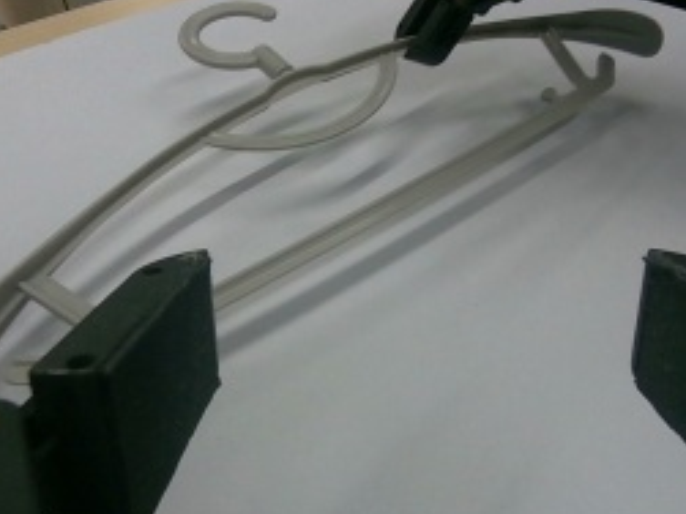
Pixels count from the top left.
how far away is the spot at x=569, y=307 from the camera in this shot I'd say 25.6 cm.
In this picture, how far from the camera is the spot at x=643, y=460? Around 20.5 cm.
farther from camera: the spot at x=353, y=9 than the spot at x=4, y=362? Answer yes or no. yes
